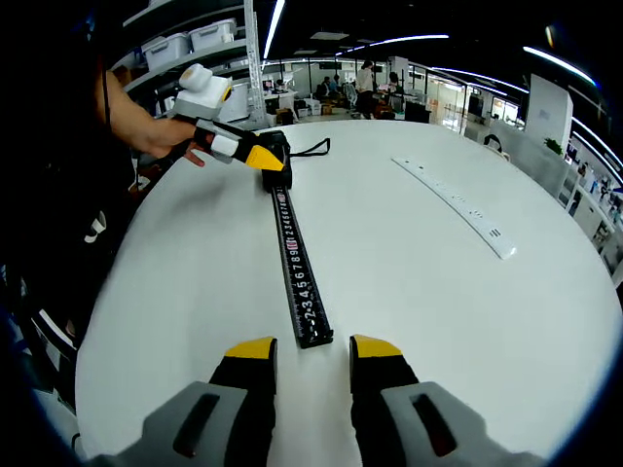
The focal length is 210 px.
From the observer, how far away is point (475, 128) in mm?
3412

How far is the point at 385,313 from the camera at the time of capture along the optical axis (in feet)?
0.502

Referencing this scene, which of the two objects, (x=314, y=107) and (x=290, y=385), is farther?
(x=314, y=107)

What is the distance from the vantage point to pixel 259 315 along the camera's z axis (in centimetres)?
15.8

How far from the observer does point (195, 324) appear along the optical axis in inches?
5.92

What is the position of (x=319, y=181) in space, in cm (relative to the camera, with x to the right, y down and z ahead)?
(0.8, -9.3, 31.8)

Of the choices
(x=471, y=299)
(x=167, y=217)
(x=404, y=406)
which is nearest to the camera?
(x=404, y=406)

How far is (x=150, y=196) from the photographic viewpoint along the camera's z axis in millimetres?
359

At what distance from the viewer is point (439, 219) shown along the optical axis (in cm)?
23.7

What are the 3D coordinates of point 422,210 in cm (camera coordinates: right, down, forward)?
(14.8, -4.0, 25.1)

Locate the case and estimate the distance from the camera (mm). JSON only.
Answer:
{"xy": [276, 145], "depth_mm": 268}

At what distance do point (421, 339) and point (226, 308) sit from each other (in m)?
0.165

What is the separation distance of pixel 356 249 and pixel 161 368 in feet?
0.732

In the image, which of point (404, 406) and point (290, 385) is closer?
point (404, 406)

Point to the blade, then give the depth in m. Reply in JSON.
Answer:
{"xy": [293, 264], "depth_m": 0.185}

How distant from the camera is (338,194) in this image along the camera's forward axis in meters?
0.287

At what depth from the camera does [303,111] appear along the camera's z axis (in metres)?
4.169

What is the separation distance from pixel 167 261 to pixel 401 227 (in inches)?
11.35

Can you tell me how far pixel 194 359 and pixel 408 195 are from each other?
1.077ft
